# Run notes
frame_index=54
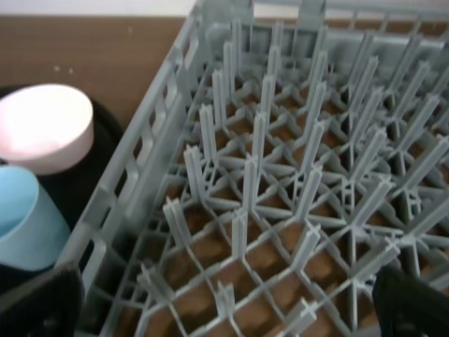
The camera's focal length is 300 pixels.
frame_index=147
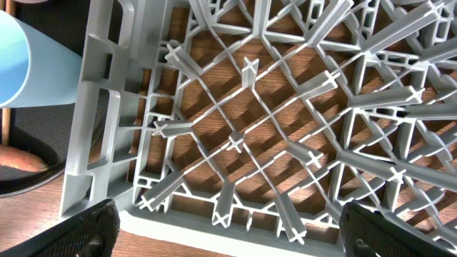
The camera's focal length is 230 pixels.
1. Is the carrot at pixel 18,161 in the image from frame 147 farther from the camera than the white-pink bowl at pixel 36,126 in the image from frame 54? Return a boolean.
false
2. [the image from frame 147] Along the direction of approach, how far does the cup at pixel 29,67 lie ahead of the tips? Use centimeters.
10.6 centimetres
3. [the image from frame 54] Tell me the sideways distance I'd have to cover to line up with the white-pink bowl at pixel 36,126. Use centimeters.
24.9 centimetres left
